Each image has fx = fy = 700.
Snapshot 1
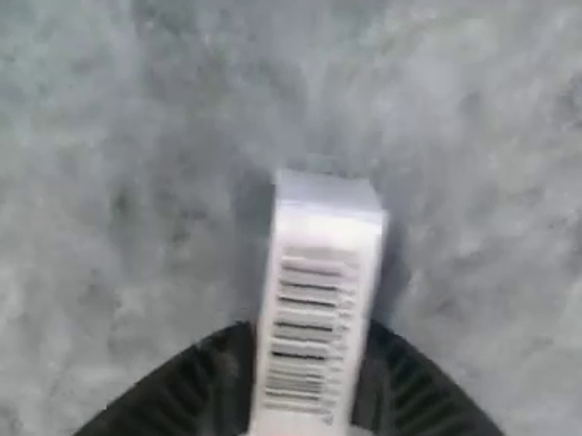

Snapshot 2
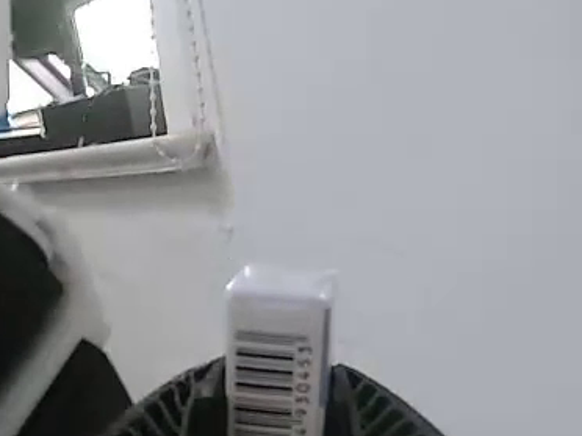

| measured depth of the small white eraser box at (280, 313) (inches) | 5 |
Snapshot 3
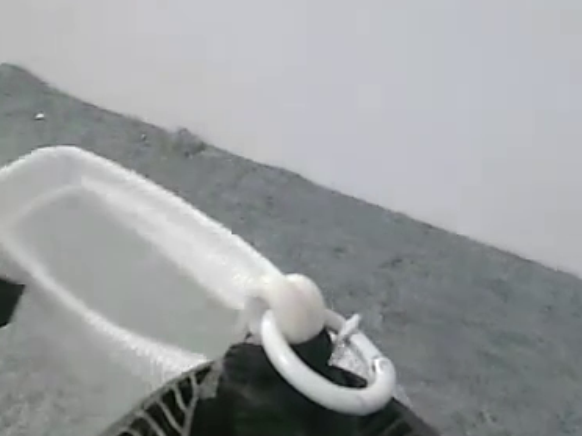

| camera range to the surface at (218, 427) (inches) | 5 |
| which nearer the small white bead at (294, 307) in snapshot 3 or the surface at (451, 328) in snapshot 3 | small white bead at (294, 307) in snapshot 3 |
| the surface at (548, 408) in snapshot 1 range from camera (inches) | 5 |
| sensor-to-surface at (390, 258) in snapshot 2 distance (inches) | 20 |
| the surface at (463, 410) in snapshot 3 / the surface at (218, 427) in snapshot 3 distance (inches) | 11 |
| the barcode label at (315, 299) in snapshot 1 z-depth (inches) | 4 |
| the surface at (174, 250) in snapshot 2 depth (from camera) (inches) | 28 |
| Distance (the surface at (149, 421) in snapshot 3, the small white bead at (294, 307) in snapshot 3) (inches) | 1 |
